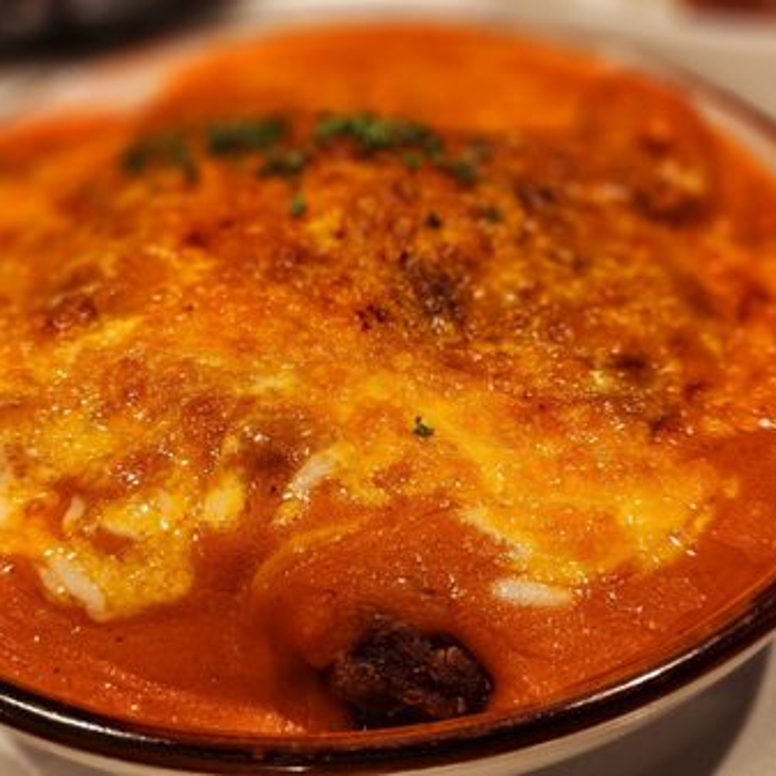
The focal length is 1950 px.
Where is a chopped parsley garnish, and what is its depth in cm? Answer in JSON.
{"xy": [300, 153], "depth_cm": 31.4}
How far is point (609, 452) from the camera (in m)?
0.274
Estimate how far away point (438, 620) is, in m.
0.265
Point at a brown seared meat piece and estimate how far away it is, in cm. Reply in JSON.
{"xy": [408, 678], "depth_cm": 26.0}
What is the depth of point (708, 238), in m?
0.318
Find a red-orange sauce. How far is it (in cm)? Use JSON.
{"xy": [344, 330], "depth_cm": 28.3}
